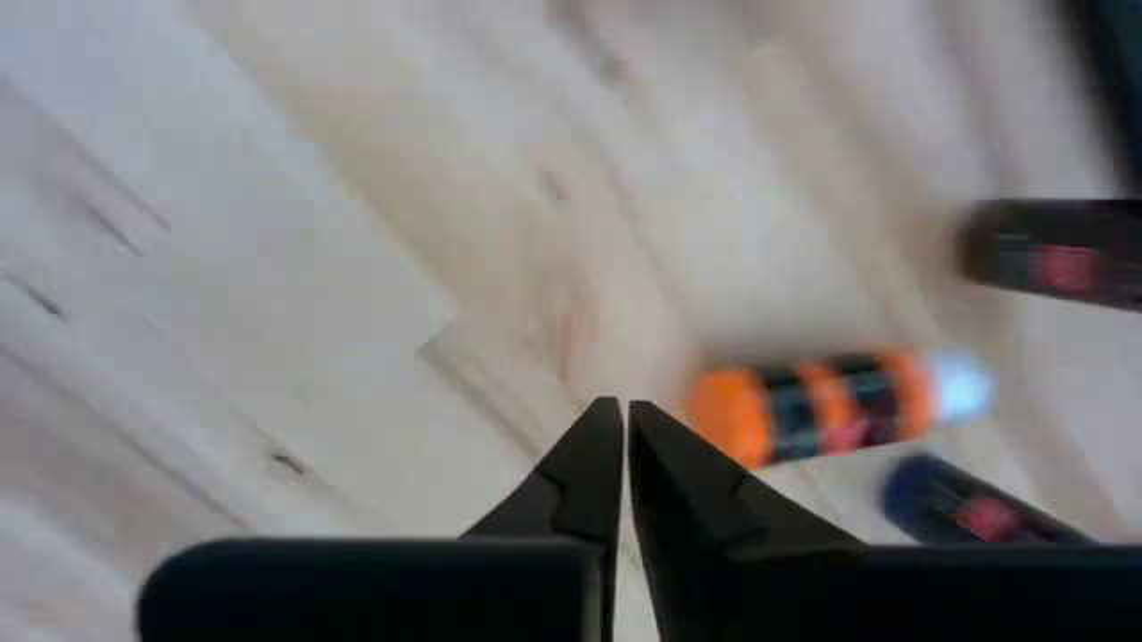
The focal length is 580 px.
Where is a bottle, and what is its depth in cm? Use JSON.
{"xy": [830, 407], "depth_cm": 19.3}
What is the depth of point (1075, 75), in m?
0.215
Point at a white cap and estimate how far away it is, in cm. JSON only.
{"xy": [960, 382], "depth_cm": 21.8}
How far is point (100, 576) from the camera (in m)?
0.173
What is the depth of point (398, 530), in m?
0.193
